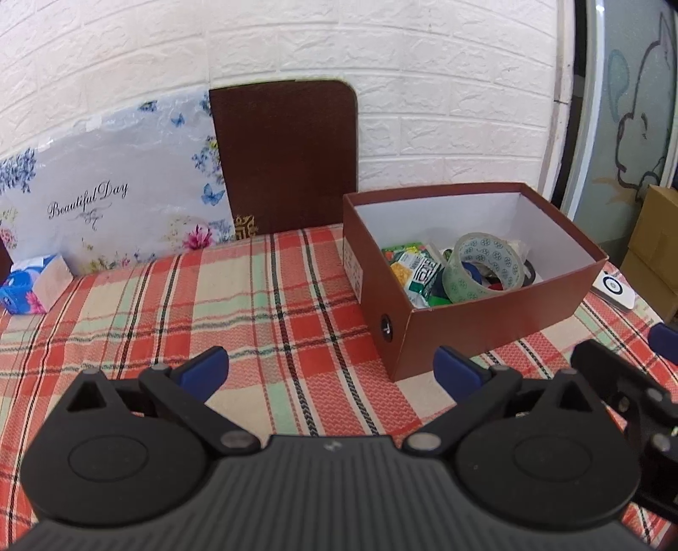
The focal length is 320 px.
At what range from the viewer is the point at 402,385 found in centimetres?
28.7

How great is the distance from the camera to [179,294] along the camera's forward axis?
1.278 feet

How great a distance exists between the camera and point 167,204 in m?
0.436

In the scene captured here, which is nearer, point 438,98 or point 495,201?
point 495,201

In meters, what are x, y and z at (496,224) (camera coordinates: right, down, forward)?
(0.257, -0.075, 0.436)

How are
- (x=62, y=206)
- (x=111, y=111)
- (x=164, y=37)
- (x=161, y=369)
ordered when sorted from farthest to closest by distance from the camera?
(x=62, y=206) > (x=111, y=111) > (x=164, y=37) > (x=161, y=369)

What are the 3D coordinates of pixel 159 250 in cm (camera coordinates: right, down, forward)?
(-28.6, -3.9, 47.3)

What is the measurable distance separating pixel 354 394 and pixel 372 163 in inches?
15.12

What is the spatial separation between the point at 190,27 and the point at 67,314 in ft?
1.506

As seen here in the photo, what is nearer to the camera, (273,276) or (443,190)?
(443,190)

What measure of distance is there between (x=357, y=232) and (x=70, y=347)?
40.1cm

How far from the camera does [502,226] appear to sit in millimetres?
441

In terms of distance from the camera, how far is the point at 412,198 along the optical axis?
1.224ft

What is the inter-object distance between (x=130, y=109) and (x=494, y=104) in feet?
2.069

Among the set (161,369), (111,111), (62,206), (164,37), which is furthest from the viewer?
(62,206)

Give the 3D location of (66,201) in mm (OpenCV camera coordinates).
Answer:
(-431, -117, 372)

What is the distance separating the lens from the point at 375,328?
0.314 meters

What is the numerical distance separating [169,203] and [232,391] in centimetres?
31.2

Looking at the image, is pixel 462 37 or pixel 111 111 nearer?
pixel 111 111

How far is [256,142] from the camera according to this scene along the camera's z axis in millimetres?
424

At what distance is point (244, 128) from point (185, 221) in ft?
0.565

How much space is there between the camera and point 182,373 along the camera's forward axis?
0.324ft

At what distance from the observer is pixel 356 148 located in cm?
46.5
